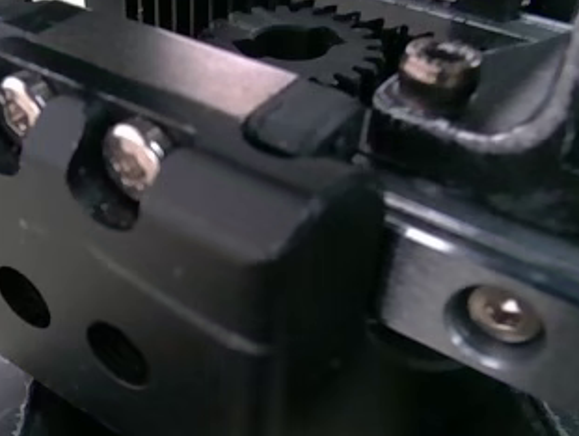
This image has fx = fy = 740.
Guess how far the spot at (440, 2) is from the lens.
approximately 7.2 cm

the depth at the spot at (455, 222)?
approximately 5.3 cm

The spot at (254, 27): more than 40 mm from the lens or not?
yes

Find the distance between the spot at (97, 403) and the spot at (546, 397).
approximately 3.6 cm

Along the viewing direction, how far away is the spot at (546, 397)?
approximately 5.2 cm

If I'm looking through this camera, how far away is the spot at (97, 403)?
approximately 6.0 cm

